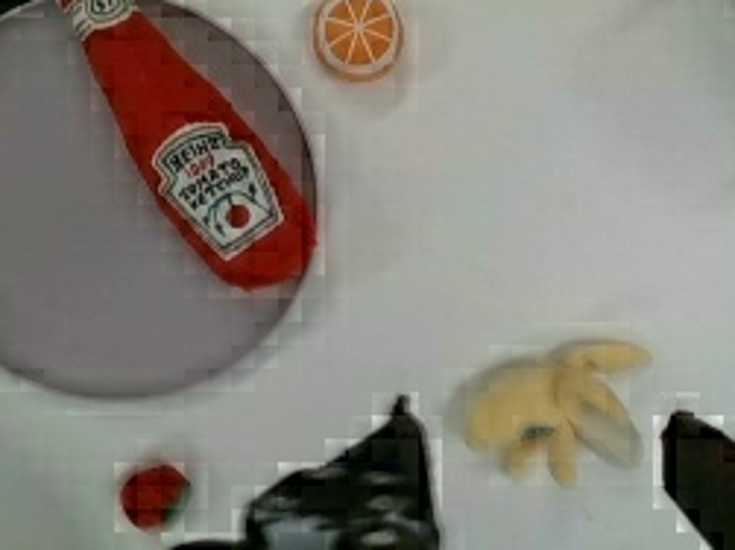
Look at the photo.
Question: Judging from the image, how far is the banana seen at (551,405) from the ketchup bottle seen at (185,153)? Use a full sentence.
Answer: The straight-line distance between the banana seen at (551,405) and the ketchup bottle seen at (185,153) is 26.8 cm.

Question: please estimate depth for the ketchup bottle seen at (185,153)
Use a full sentence.
Answer: Along the camera's viewing axis, the ketchup bottle seen at (185,153) is 51.4 cm out.

Question: i need the depth for the banana seen at (551,405)
Use a full sentence.
Answer: Measured from the camera, the banana seen at (551,405) is 56.0 cm away.

Question: Say the depth of the point at (569,443). Use a full sentence.
Answer: By my estimate, the point at (569,443) is 56.0 cm from the camera.

Question: In this picture, how far from the camera is the point at (513,454)? Use a full sentence.
Answer: The distance from the camera to the point at (513,454) is 56.1 cm.

Question: So how far away from us is the point at (139,92) in this picture? Use a full sentence.
Answer: From where the picture was taken, the point at (139,92) is about 52.1 cm away.

Question: How far off is the point at (651,223) from whoever took this picture? Use a full sentence.
Answer: From where the picture was taken, the point at (651,223) is about 57.3 cm away.

Question: If I drew a straight line from the point at (513,454) to the point at (139,92), how long would it be? Use a full sentence.
Answer: A straight line from the point at (513,454) to the point at (139,92) would be 31.3 cm long.

